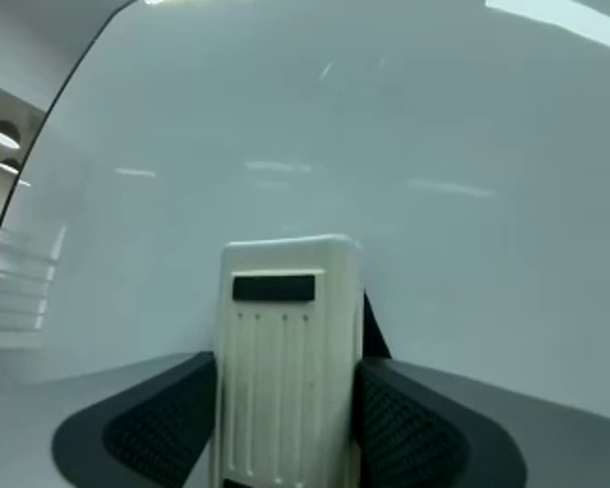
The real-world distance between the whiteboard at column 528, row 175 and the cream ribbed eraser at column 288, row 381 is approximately 14.6 centimeters.
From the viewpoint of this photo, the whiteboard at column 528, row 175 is 12.2 centimeters away.
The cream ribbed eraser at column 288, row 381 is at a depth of 9.4 centimeters.
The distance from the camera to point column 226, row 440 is 9.5 centimeters.
